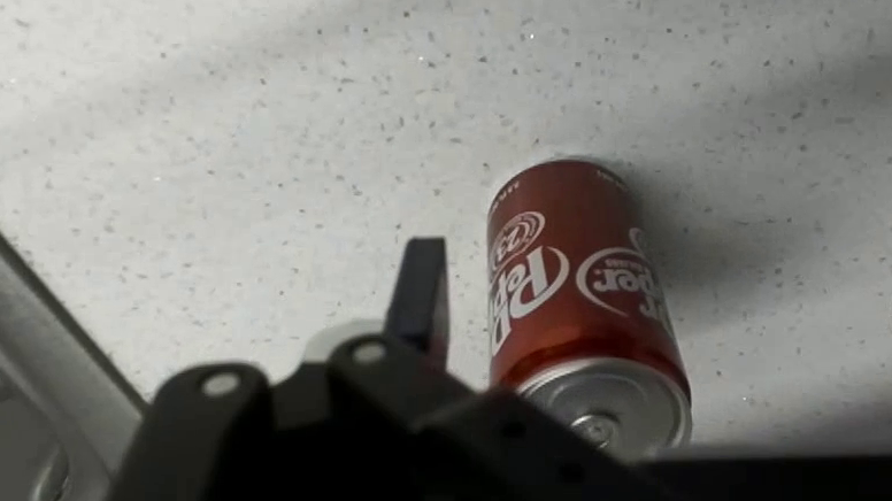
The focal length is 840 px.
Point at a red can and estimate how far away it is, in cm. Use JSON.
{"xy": [586, 355], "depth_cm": 21.8}
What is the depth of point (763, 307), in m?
0.346
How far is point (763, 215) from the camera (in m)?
0.322
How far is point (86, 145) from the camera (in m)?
0.294
